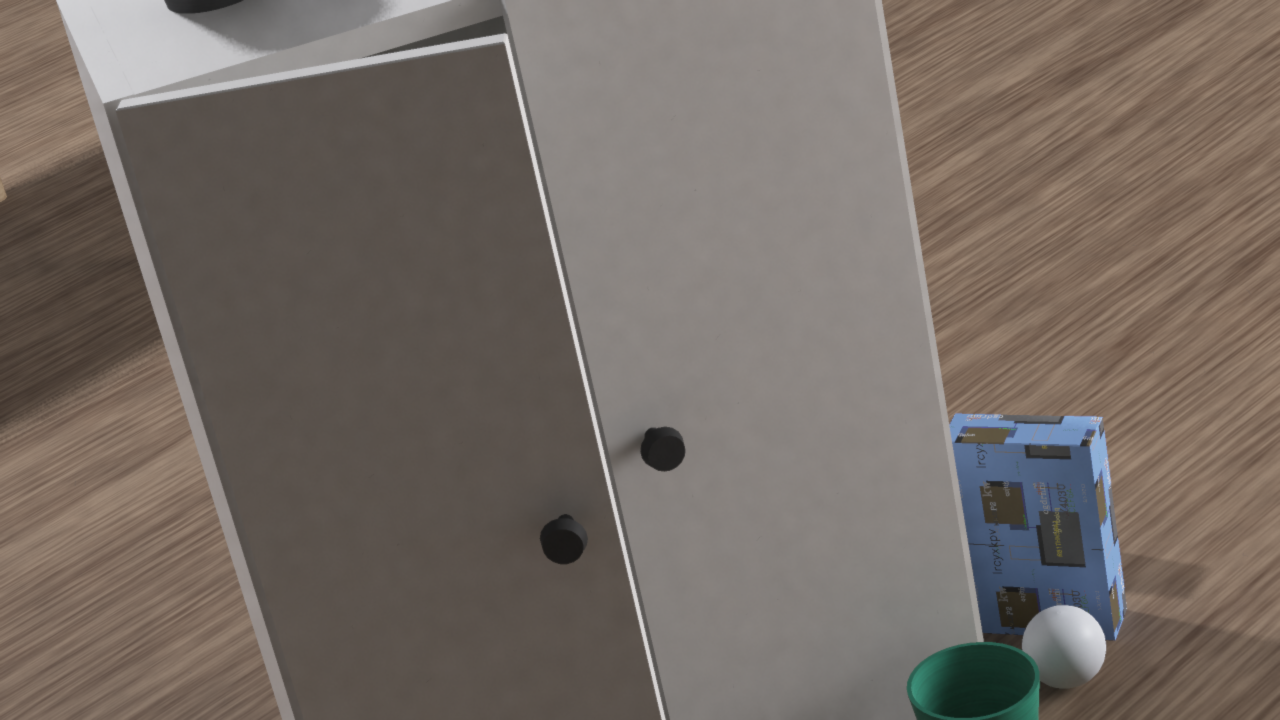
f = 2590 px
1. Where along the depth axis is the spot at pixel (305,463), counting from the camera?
Roughly 1.50 m from the viewpoint.
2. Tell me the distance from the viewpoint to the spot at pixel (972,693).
It's roughly 1.70 m from the lens.
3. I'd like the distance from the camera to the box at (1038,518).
Depth: 1.79 m.
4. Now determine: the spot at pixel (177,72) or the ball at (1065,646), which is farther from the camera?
The ball at (1065,646) is the farther one.
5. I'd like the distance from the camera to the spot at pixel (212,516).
The depth is 2.23 m.
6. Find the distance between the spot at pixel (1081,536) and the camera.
Depth: 1.78 m.
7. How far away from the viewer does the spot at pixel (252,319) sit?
1.46 m from the camera.
